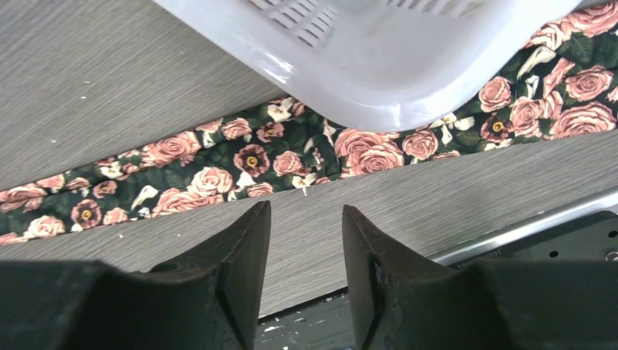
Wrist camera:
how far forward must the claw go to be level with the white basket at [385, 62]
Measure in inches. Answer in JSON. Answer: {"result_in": 0.8}
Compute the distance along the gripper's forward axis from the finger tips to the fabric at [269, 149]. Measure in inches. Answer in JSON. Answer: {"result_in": 2.6}
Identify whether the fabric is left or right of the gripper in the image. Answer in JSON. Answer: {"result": "left"}
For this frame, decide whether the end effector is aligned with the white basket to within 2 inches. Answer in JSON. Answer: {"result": false}
